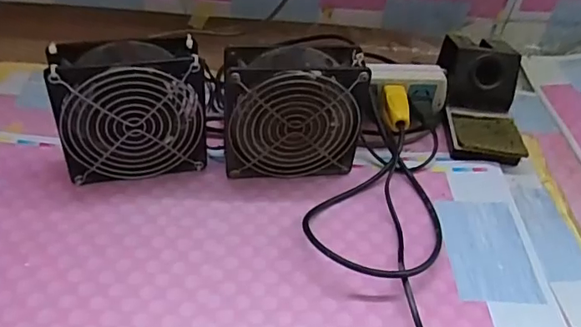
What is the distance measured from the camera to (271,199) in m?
0.48

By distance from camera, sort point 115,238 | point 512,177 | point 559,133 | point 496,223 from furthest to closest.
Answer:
point 559,133 > point 512,177 > point 496,223 > point 115,238

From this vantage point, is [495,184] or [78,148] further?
[495,184]

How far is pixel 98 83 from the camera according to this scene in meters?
0.41

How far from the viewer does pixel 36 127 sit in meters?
0.54

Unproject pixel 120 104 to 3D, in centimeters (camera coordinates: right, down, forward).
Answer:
(-13.7, -4.8, 43.3)

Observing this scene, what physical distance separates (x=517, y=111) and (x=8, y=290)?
55.4 cm

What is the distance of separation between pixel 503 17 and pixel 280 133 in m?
0.39

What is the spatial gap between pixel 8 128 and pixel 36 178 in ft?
0.29

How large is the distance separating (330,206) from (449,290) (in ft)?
0.41

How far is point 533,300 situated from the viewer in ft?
1.38

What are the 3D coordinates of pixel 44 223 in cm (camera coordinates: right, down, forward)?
(-20.2, 5.0, 44.0)

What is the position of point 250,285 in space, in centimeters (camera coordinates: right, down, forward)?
(-3.1, 9.4, 41.2)

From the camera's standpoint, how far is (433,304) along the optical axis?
1.350ft

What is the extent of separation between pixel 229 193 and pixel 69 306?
0.16 meters

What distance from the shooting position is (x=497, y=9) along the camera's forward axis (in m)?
0.68

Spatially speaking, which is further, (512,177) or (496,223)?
(512,177)

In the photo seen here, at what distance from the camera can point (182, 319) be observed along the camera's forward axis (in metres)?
0.39

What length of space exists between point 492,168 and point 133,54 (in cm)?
35.0

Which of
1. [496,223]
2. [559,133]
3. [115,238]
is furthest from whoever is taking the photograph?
[559,133]

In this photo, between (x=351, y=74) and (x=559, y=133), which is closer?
(x=351, y=74)

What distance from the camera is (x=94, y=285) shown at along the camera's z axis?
1.311ft

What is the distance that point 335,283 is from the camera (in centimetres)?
41.7
